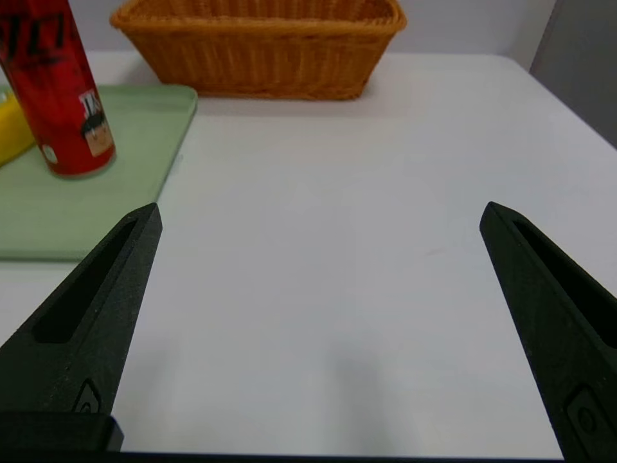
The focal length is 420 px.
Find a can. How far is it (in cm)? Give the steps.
Location: (30, 27)
Edges: (15, 93), (87, 61)
Apparent size = √((87 − 15)² + (93 − 61)²) = 79 px
Actual size ≈ 5.3 cm
Distance from the camera = focal length × actual size ÷ apparent size = 420 × 5.3 ÷ 79 = 28.2 cm
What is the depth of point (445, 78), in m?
0.508
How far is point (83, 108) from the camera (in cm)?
30.6
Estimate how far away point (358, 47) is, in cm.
39.5
